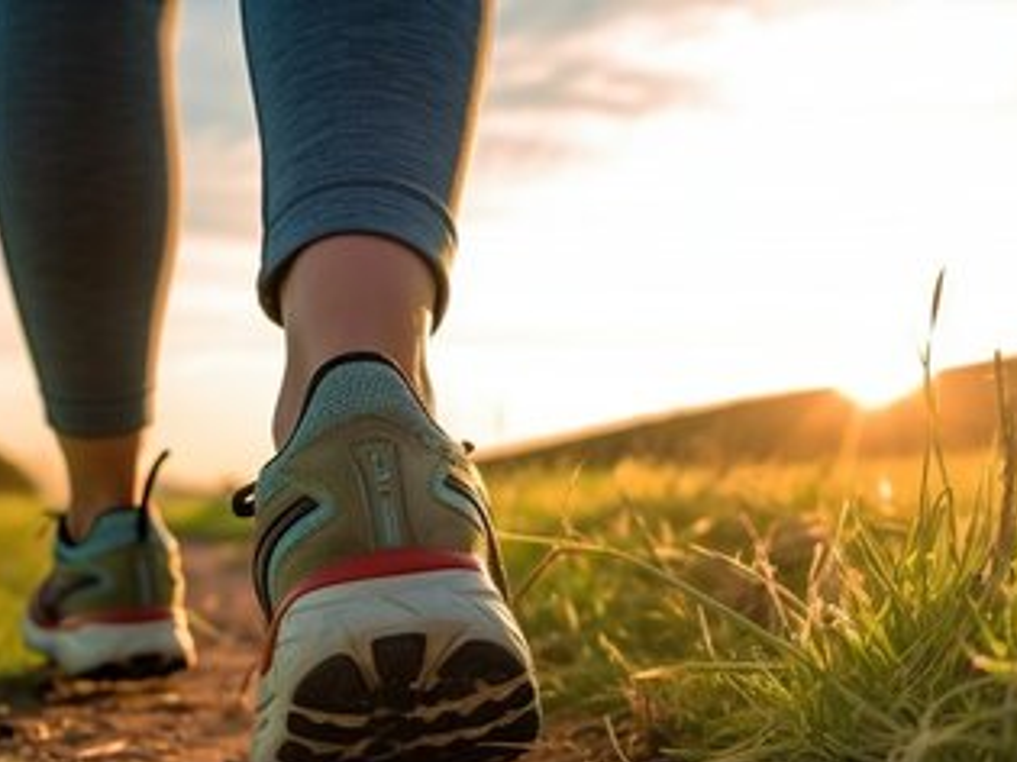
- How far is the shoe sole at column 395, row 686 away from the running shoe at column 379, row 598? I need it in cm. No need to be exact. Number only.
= 3
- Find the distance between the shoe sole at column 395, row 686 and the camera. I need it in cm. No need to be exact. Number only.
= 62
